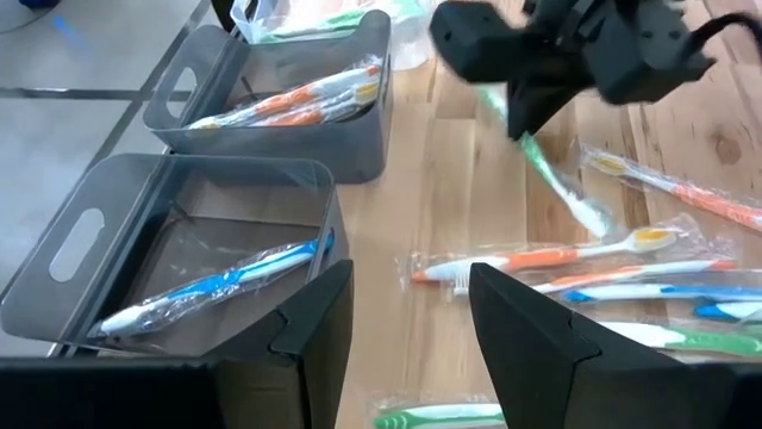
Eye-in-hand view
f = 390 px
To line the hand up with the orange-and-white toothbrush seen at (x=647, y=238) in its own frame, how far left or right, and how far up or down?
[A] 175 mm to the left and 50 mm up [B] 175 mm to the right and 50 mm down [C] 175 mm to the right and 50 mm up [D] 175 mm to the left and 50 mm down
[B] 175 mm to the right and 50 mm down
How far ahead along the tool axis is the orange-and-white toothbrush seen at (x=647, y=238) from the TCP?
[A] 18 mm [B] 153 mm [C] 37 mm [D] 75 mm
[B] 153 mm
